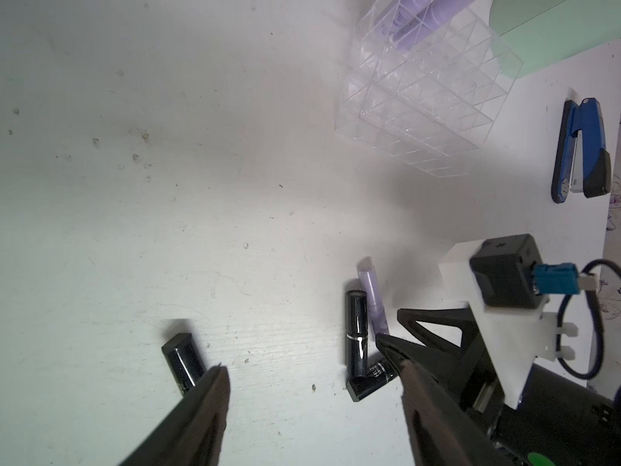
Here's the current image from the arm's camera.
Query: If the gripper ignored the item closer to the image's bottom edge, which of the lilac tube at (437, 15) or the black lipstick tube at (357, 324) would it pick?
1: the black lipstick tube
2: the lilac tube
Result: 2
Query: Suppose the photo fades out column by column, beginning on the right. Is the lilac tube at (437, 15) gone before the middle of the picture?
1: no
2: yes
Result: 2
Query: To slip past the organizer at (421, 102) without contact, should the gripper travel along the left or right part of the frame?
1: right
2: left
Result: 2
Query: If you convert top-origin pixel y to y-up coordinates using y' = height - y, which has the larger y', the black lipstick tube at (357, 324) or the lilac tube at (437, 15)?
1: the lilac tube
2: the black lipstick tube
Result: 1
